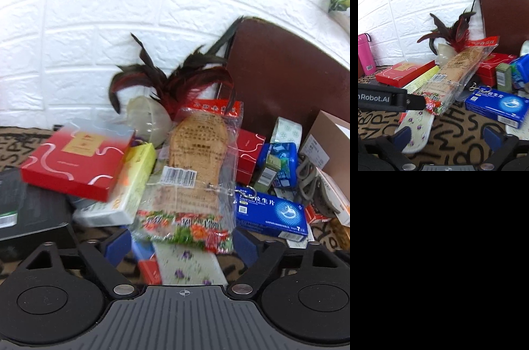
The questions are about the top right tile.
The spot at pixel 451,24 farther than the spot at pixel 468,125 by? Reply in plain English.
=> Compared with the spot at pixel 468,125, the spot at pixel 451,24 is farther from the lens by 16.7 centimetres.
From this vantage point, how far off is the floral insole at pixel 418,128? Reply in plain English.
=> Along the camera's viewing axis, the floral insole at pixel 418,128 is 19.5 centimetres out.
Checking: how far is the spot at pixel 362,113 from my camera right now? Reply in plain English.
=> The distance between the lens and the spot at pixel 362,113 is 30.3 centimetres.
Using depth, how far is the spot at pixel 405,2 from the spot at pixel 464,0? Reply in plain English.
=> A string stretched from the spot at pixel 405,2 to the spot at pixel 464,0 would measure 20.6 centimetres.
